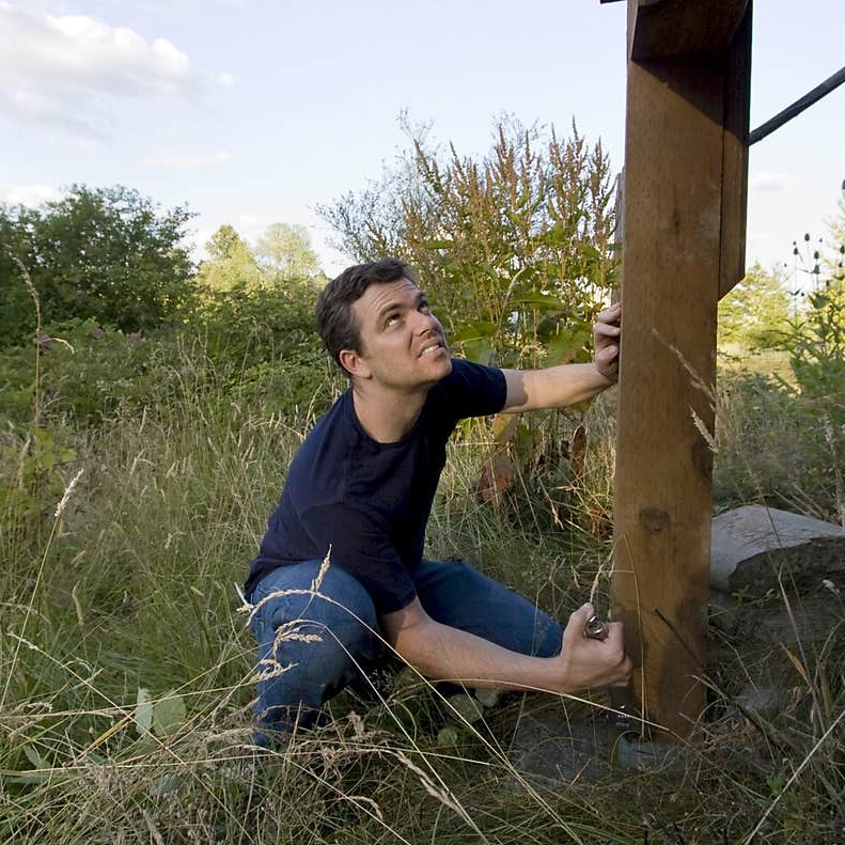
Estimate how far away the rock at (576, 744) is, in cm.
214.3
